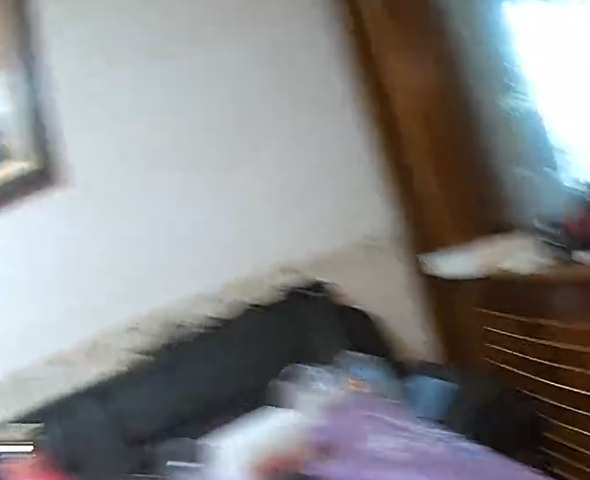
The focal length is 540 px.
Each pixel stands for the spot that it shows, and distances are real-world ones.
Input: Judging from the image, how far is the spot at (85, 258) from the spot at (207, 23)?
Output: About 3.2 ft
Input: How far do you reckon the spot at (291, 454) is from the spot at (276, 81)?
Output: About 5.4 ft
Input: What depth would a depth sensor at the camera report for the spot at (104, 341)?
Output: About 5.9 ft
